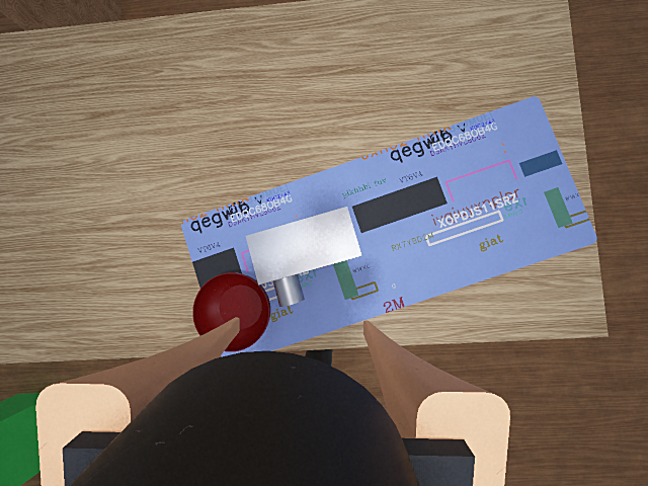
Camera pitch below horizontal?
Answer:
86°
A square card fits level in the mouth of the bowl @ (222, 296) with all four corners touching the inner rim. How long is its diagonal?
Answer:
12 centimetres
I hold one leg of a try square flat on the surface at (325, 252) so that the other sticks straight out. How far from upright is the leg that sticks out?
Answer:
0°
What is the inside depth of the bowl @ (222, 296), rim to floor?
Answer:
4 centimetres
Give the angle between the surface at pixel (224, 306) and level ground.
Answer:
2°
